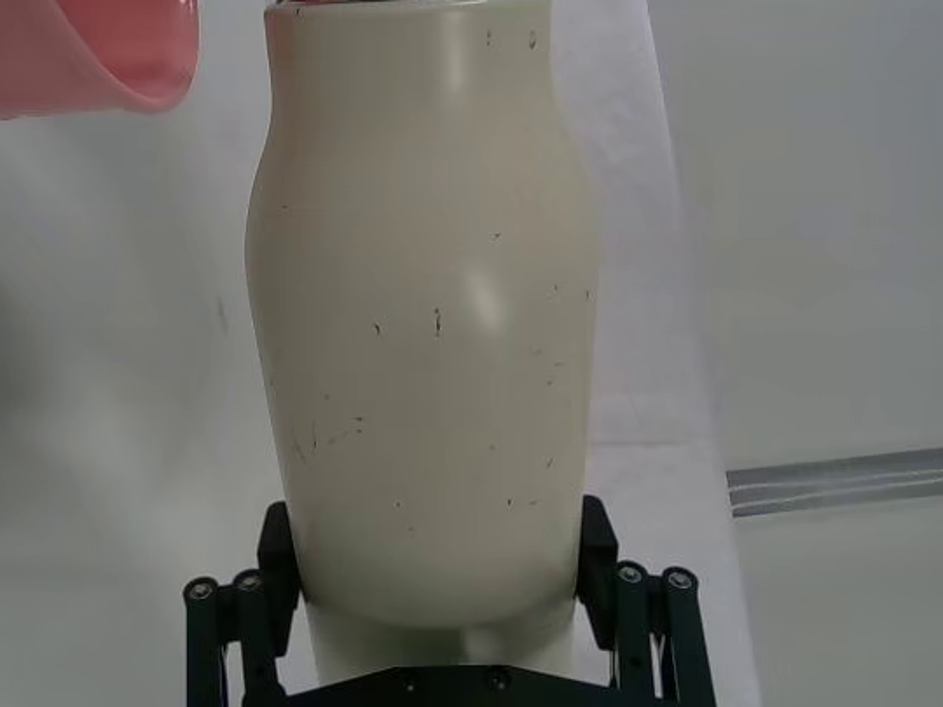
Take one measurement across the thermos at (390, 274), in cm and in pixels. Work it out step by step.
Real size ≈ 6.5 cm
Opposite edges: (248, 274), (594, 274)
Size in pixels = 594 - 248 = 346 px
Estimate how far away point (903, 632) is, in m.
0.671
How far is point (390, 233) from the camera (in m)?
0.112
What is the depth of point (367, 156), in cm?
11.0
